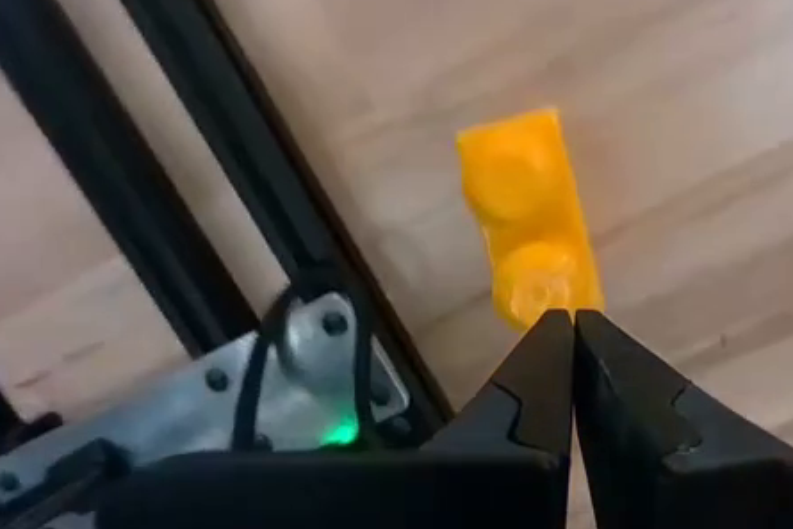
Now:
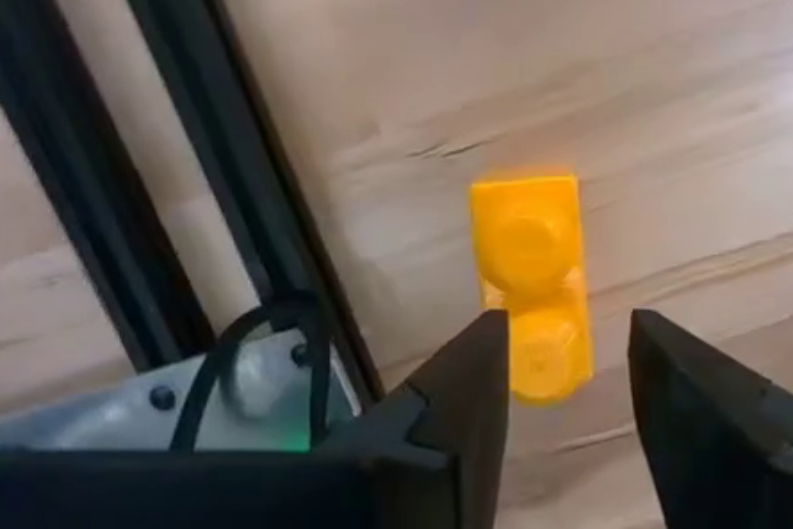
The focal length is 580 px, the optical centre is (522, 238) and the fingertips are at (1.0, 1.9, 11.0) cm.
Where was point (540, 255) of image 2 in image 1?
[524, 187]
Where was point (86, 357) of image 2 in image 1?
[150, 352]
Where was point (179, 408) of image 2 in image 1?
[237, 387]
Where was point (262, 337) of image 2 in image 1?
[297, 310]
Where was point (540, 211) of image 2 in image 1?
[520, 144]
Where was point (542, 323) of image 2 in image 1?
[538, 253]
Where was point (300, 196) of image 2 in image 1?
[313, 180]
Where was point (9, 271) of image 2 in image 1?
[77, 285]
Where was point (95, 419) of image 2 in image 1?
[166, 408]
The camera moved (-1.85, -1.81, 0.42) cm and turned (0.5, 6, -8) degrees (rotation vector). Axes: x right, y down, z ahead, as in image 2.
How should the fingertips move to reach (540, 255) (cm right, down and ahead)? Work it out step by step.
Match in image 1: (524, 187)
Lens distortion: small
Without the rotation = (524, 187) rotated by (-0.5, -6, 8) degrees = (470, 188)
Shift in x = 470 − 540 = -70 px
Pixels from centre = 470 − 522 = -52 px
Depth = (focal length × move right − pixels from centre × move ahead) / shift = (580 × (-1.85) − (-52) × 0.42) / (-70) = (-1073 − (-21.84)) / (-70) = -1051.16 / (-70) = 15.0 cm
Right of the camera = (x − centre x) × depth / focal length = (540 − 522) × 15.0 / 580 = 0.5 cm
Down from the camera = (y − centre y) × depth / focal length = (255 − 238) × 15.0 / 580 = 0.4 cm
Offset = (right, down, depth) − fingertips = (0.5, 0.4, 15.0) − (1.0, 1.9, 11.0) = (-0.5, -1.5, 4.0) cm
Would closing now pinch that exact spot? no
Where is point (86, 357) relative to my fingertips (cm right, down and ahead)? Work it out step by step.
Match in image 1: (150, 352)
Lens distortion: small
Without the rotation = (150, 352) rotated by (-0.5, -6, 8) degrees = (43, 305)
Shift in y = 305 − 357 = -52 px
Pixels from centre = 305 − 238 = 67 px
Depth = (focal length × move down − pixels from centre × move ahead) / shift = (580 × (-1.81) − 67 × 0.42) / (-52) = (-1049.8 − 28.14) / (-52) = -1077.94 / (-52) = 20.7 cm
Right of the camera ≈ -15.8 cm
Down from the camera ≈ 4.3 cm
Offset = (right, down, depth) − fingertips = (-15.8, 4.3, 20.7) − (1.0, 1.9, 11.0) = (-16.8, 2.4, 9.7) cm
Would closing now pinch that exact spot? no
